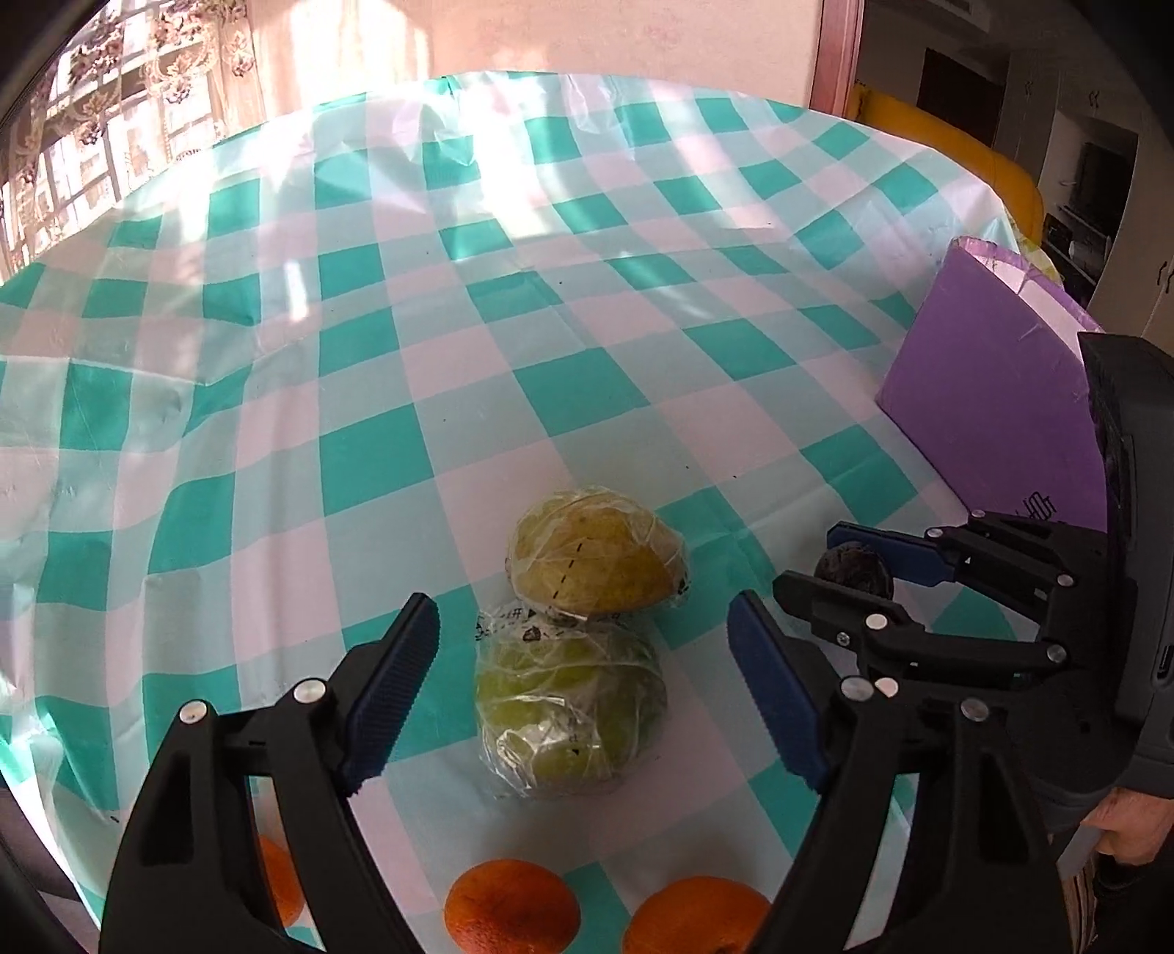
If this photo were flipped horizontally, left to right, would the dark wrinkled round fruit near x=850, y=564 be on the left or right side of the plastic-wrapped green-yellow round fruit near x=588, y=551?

left

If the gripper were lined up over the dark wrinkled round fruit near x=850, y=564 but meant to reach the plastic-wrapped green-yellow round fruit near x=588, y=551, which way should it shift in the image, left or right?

left

